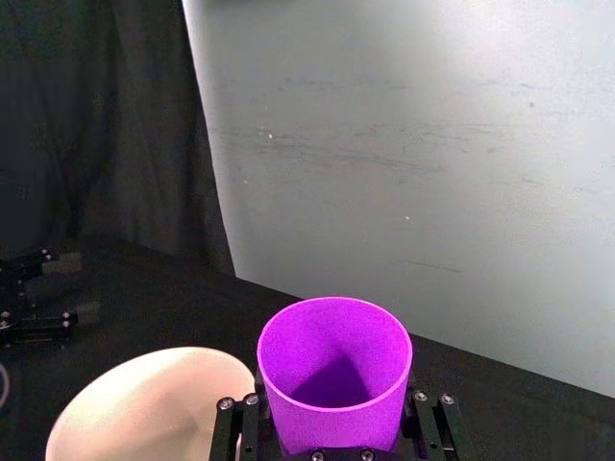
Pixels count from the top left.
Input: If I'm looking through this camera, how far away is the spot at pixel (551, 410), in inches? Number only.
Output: 13.4
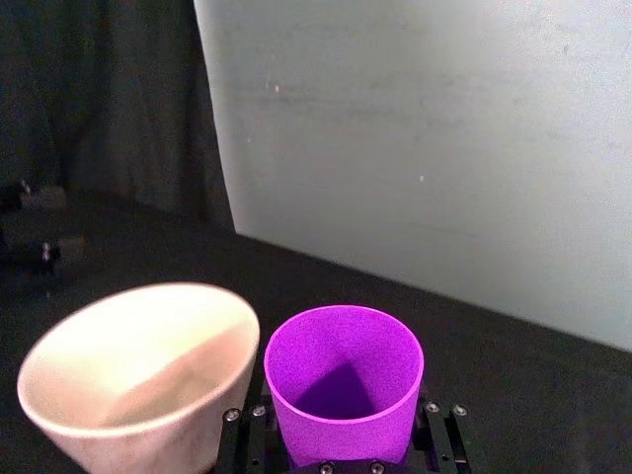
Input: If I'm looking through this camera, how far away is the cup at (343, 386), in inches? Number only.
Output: 6.4
